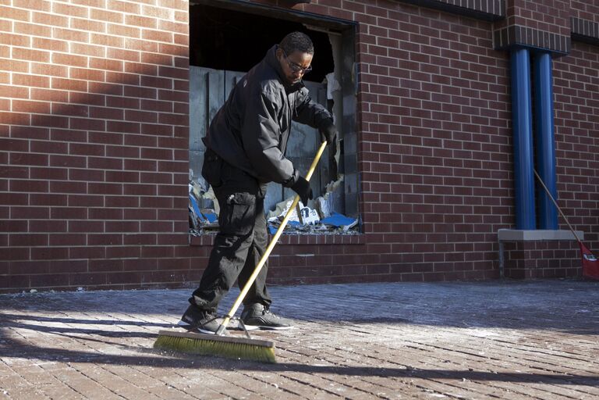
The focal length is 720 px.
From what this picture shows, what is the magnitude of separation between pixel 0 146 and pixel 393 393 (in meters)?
4.90

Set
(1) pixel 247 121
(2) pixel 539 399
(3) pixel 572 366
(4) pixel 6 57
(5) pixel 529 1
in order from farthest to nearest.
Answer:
(5) pixel 529 1
(4) pixel 6 57
(1) pixel 247 121
(3) pixel 572 366
(2) pixel 539 399

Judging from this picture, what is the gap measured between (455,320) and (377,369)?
6.38 ft

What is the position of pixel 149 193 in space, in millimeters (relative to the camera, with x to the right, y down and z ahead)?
(-1497, -66, 7188)

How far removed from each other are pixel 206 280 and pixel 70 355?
0.91 m

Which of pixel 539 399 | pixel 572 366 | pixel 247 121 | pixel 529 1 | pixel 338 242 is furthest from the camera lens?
pixel 529 1

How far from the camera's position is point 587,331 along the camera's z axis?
4688 millimetres

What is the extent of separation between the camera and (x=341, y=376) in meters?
3.24

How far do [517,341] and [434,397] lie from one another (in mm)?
1566

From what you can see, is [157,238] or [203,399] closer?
[203,399]

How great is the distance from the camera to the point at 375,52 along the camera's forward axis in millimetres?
8719

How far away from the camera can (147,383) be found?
3117 mm

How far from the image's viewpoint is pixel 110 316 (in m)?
5.19

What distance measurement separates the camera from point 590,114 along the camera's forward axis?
1062cm

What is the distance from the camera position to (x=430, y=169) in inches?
357

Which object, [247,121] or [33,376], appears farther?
[247,121]

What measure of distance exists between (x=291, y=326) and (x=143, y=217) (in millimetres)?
2921

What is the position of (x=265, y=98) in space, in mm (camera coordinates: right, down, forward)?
(-197, -592, 4195)

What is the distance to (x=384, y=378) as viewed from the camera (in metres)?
3.19

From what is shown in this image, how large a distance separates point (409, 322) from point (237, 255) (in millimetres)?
1475

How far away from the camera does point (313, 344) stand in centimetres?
407

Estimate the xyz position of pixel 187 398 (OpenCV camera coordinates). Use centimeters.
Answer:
(-44, 78, 285)

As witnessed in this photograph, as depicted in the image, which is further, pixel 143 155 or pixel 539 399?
pixel 143 155
